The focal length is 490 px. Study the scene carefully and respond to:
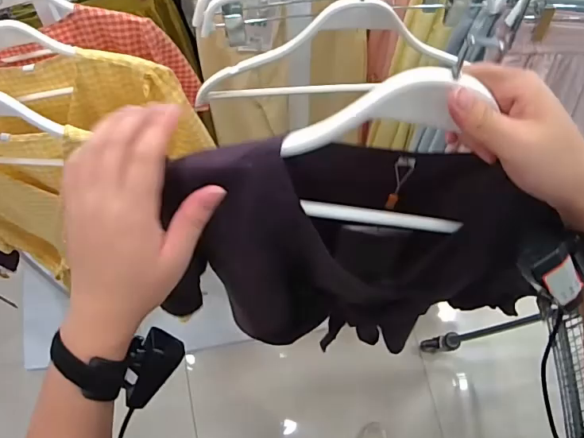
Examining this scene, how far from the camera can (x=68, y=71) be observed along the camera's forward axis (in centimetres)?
56.6

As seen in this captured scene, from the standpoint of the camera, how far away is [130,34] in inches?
25.03

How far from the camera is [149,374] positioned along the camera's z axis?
362mm

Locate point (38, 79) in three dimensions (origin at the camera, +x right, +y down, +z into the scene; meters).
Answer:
(-0.343, -0.183, 0.574)

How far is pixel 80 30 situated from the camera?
0.613 metres

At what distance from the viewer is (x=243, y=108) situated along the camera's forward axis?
1.148 metres

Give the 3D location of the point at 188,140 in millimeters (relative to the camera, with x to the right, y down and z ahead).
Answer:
(-146, -110, 672)

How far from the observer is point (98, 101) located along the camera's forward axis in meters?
0.606

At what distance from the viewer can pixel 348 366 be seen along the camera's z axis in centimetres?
151.1

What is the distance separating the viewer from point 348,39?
0.990 meters

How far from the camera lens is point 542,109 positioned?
0.864 feet
